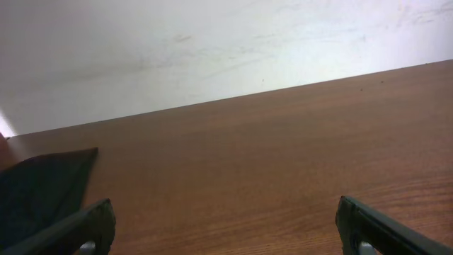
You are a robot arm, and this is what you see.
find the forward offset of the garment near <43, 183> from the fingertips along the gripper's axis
23.3 cm.
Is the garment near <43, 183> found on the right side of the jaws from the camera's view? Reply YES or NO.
NO.
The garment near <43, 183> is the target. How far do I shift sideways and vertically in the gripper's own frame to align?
31.1 cm left, then 18.3 cm down.
